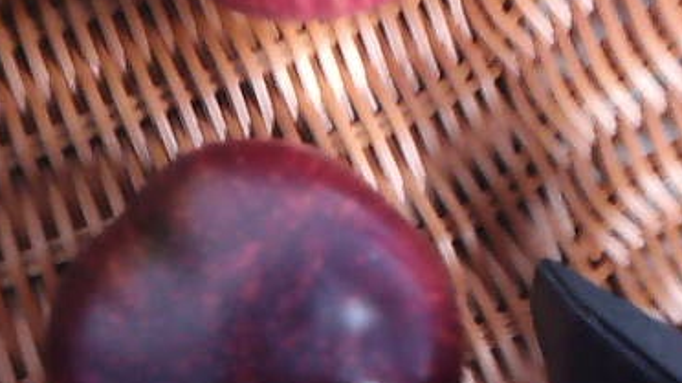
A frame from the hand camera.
Is the wicker basket seen at [675, 109] at a distance of less than 200mm from the tips of the gripper fingers? -> yes
